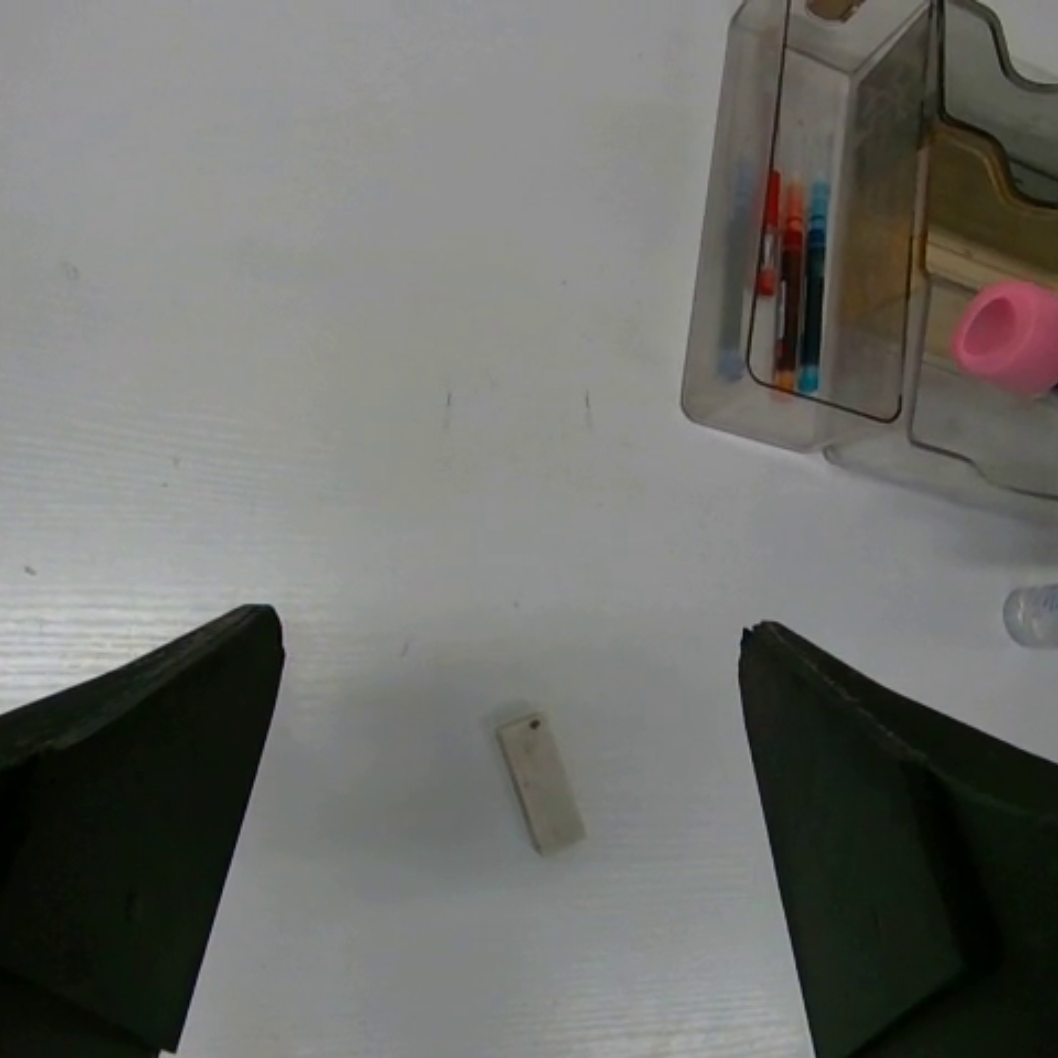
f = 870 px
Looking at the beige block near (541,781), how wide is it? 2.3 cm.
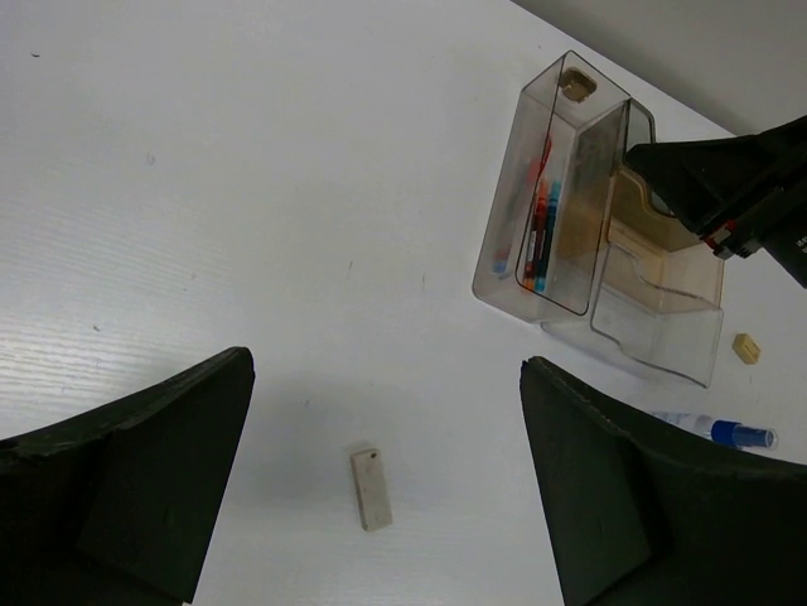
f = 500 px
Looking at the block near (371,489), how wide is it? 2.4 cm.
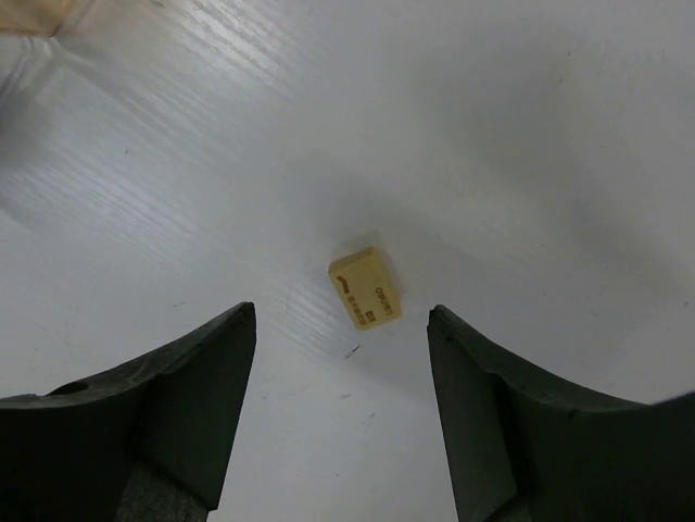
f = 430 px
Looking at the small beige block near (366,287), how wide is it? 2.4 cm.
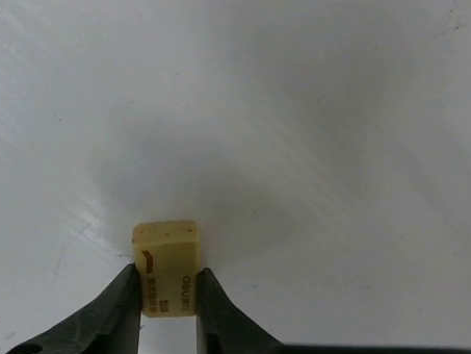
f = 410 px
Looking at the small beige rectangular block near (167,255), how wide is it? 2.2 cm.
